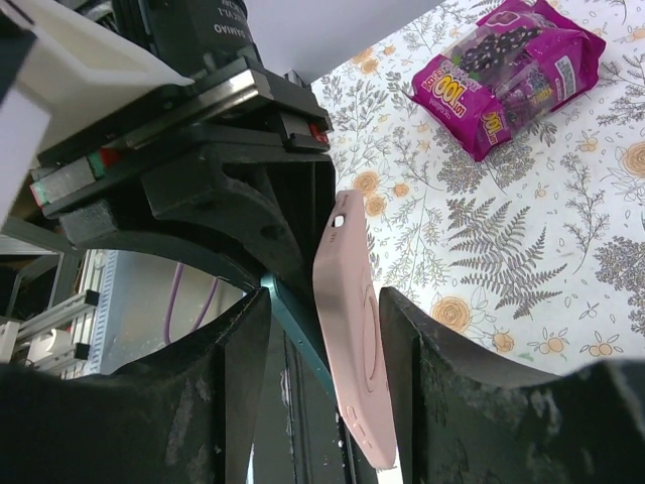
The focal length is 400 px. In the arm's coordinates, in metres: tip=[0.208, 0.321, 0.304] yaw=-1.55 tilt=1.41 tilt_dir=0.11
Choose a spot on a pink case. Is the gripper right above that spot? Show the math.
Pink case: pixel (344, 289)
Going straight down, the gripper lands at: (321, 297)
Offset right in the image ≈ 0.006 m
Offset up in the image ≈ 0.005 m
Image right, in the arm's axes = (cos(yaw), sin(yaw)) = (cos(-1.55), sin(-1.55)) = (0.021, -1.000)
Image up, in the arm's axes = (-sin(yaw), cos(yaw)) = (1.000, 0.021)
Move = offset right × image right + offset up × image up = 0.006 × (0.021, -1.000) + 0.005 × (1.000, 0.021) = (0.005, -0.006) m
New position = tip + move = (0.208, 0.321) + (0.005, -0.006) = (0.213, 0.315) m
Distance to move = √(0.005² + (-0.006)²) = 0.008 m
Lined up (within 0.02 m)? 0.008 < 0.02, so yes
